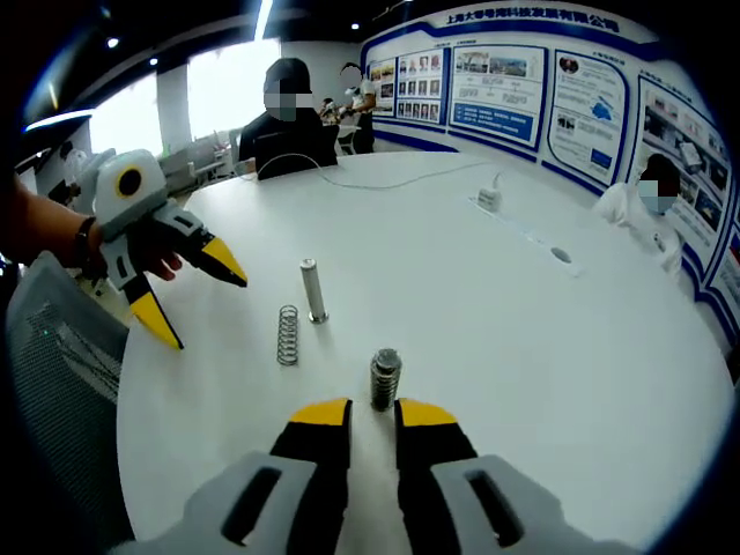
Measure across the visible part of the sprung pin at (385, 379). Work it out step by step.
Real span ≈ 1.5 cm
Edges: (370, 379), (399, 379)
Apparent span = 399 - 370 = 29 px
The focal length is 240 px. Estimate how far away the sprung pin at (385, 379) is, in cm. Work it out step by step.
Depth = focal length × real span / apparent span = 240 × 1.5 / 29 = 12.4 cm
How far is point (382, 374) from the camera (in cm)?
11.4
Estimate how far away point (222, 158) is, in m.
3.15
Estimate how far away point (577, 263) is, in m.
0.29
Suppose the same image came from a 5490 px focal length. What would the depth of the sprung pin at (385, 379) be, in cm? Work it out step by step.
Depth = focal length × real span / apparent span = 5490 × 1.5 / 29 = 284.0 cm
